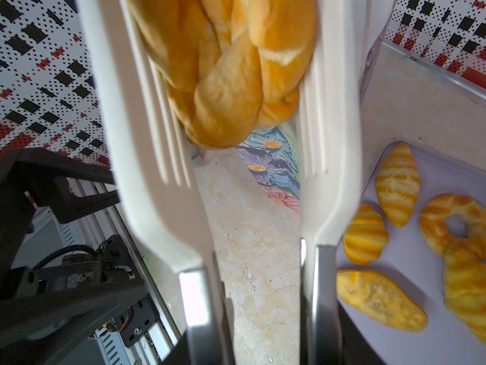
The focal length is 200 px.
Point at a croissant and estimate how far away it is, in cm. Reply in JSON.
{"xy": [398, 178], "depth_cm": 34.2}
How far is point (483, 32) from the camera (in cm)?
38.5
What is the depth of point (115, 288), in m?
0.12
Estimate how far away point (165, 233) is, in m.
0.05
